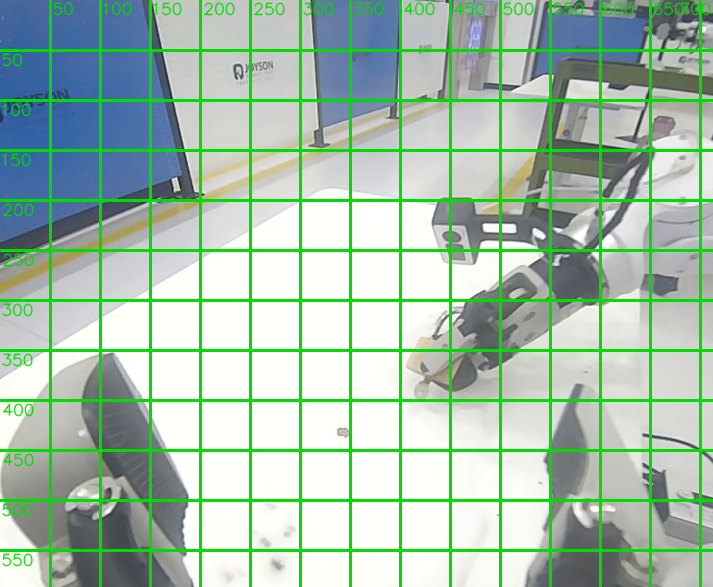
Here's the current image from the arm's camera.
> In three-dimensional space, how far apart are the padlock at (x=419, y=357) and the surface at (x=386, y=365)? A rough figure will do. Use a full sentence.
The Euclidean distance from the padlock at (x=419, y=357) to the surface at (x=386, y=365) measures 7 cm.
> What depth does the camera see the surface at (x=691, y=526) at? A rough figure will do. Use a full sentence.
In this image, the depth of the surface at (x=691, y=526) is roughly 80 cm.
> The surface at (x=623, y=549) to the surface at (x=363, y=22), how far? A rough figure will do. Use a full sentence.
The segment joining the surface at (x=623, y=549) and the surface at (x=363, y=22) has a length of 439 cm.
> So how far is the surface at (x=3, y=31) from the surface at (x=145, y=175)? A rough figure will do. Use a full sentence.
The estimated distance from the surface at (x=145, y=175) to the surface at (x=3, y=31) is 82 cm.
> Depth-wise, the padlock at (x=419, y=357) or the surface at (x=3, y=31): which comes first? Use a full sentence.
Between the padlock at (x=419, y=357) and the surface at (x=3, y=31), the one that comes first in depth is the padlock at (x=419, y=357).
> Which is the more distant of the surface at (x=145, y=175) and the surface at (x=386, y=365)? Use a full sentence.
In this photo, of the surface at (x=145, y=175) and the surface at (x=386, y=365), the more distant one is the surface at (x=145, y=175).
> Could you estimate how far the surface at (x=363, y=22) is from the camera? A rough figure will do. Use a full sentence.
The surface at (x=363, y=22) appears at a camera distance of 383 cm.
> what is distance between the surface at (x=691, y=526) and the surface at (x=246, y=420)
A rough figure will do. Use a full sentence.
Measured point to point, the surface at (x=691, y=526) and the surface at (x=246, y=420) are 99 cm apart.
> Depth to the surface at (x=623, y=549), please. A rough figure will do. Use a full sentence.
Along the camera's viewing axis, the surface at (x=623, y=549) is 7 cm out.
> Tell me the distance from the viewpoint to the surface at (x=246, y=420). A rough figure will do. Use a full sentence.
Judging by eye, the surface at (x=246, y=420) is 37 cm from the camera.
